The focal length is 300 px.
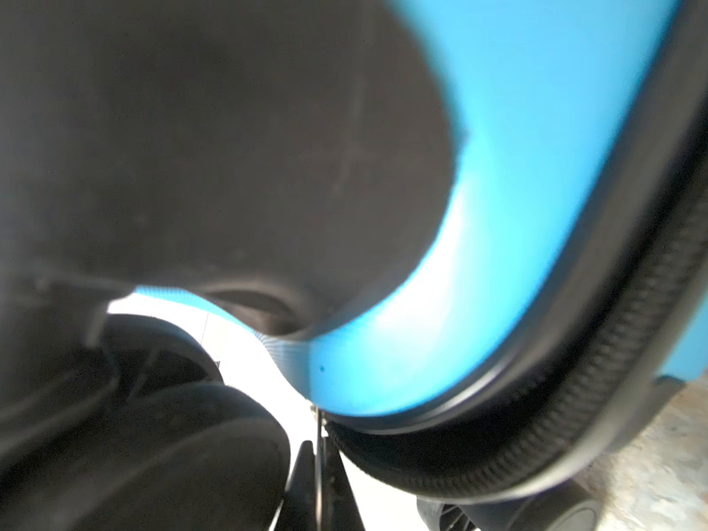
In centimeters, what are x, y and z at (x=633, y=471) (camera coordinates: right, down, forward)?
(10.9, 7.7, 13.1)

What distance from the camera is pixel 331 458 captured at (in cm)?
8.0

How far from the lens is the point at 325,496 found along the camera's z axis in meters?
0.066

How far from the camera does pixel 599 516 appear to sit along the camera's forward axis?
134 mm

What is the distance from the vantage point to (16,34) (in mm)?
25

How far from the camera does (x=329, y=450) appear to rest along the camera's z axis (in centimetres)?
8.3

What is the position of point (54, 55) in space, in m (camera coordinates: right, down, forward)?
(-0.030, -0.020, 0.027)

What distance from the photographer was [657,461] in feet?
0.417

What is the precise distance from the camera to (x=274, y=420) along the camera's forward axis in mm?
68

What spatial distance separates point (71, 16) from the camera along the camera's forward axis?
2.8 centimetres

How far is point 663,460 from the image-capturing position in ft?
0.415
